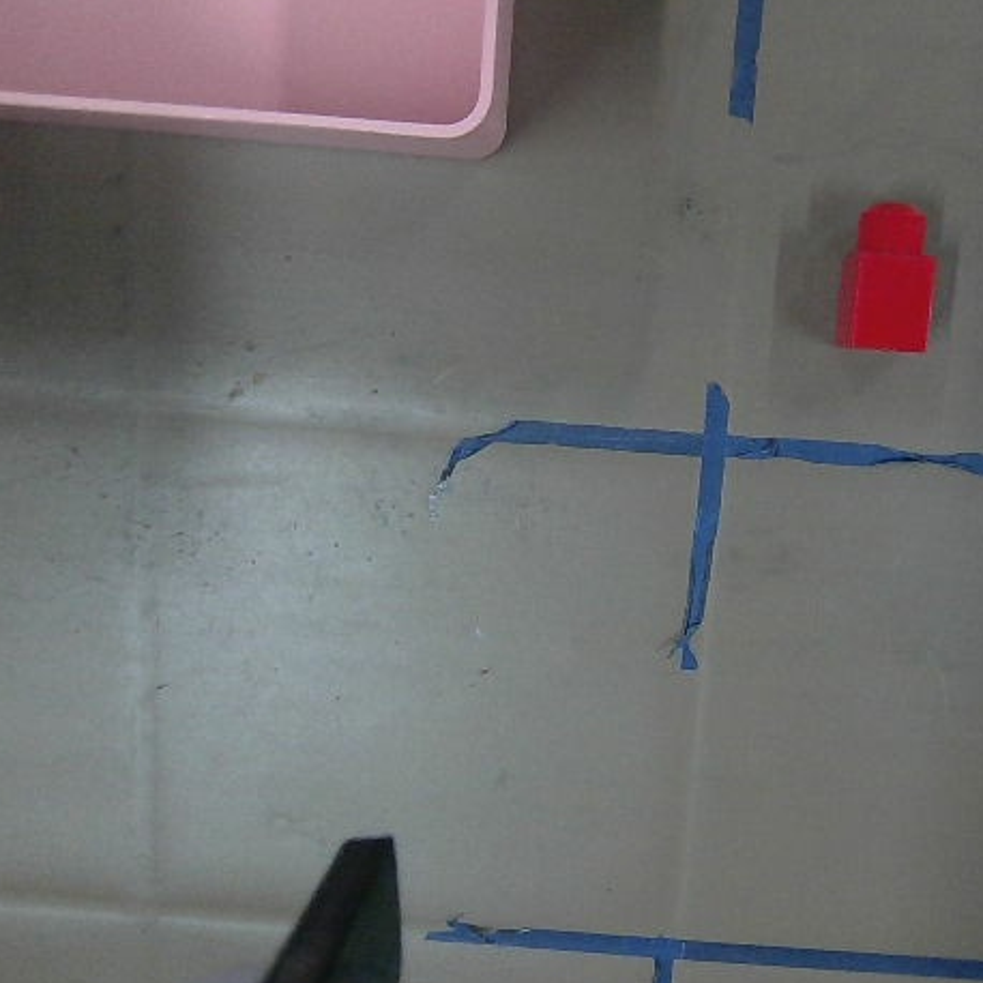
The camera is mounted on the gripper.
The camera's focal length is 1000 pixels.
In the end effector's own frame, reaching the small red plastic brick at (887, 275) takes a move of 9.0 centimetres to the right, 11.7 centimetres up and 24.3 centimetres forward.
